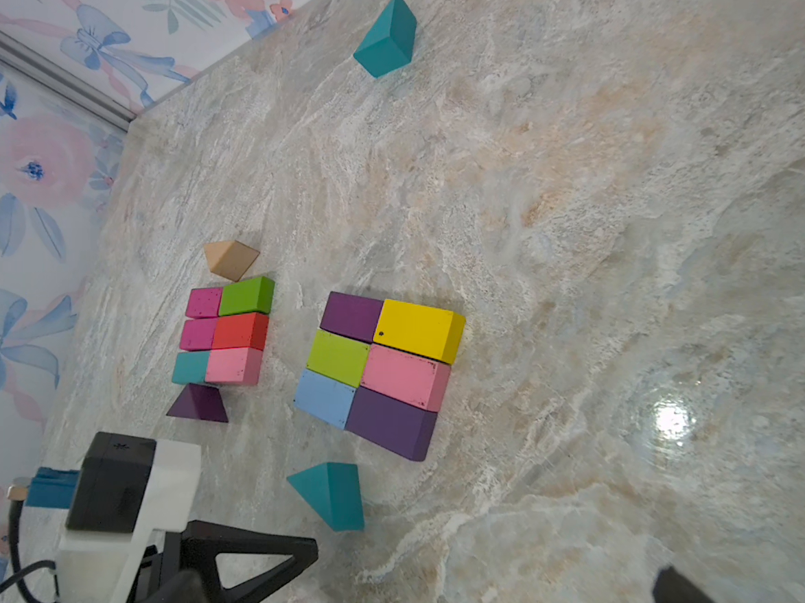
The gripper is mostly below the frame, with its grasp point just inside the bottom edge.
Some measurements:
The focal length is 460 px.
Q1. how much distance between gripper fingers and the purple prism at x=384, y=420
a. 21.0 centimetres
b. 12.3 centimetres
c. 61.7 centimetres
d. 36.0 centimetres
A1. a

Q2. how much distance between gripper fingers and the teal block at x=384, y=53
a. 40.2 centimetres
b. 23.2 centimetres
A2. a

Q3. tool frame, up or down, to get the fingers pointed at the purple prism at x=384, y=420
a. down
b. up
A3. a

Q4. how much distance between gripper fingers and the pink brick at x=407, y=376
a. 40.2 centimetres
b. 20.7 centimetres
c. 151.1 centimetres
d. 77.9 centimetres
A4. b

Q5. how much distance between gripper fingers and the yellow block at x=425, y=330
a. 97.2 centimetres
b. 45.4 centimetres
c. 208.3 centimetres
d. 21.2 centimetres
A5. d

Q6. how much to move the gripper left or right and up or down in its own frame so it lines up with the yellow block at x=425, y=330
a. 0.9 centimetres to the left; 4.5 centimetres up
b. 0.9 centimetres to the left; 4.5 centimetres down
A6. b

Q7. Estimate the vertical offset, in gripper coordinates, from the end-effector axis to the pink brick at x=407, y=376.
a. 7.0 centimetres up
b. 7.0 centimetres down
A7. b

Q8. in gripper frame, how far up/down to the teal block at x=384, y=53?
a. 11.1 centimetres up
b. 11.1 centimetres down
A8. a

